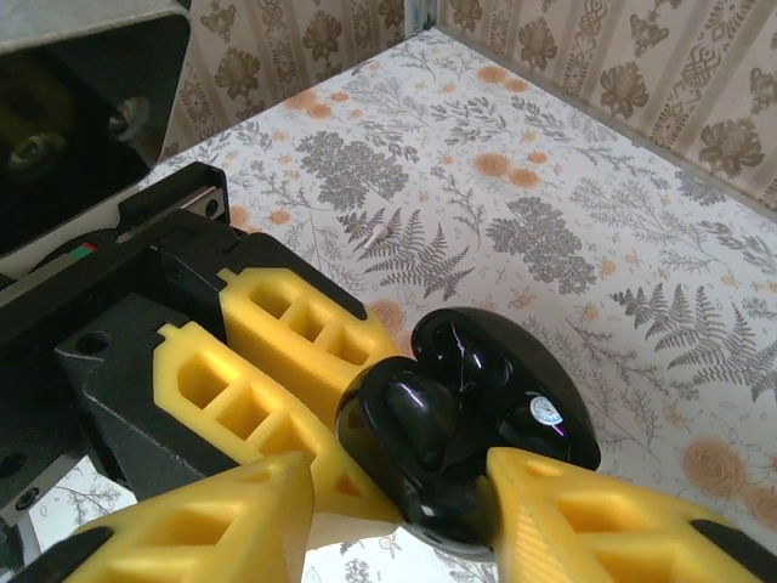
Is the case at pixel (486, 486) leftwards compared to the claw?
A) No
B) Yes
A
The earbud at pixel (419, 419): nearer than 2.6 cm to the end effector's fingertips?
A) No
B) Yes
B
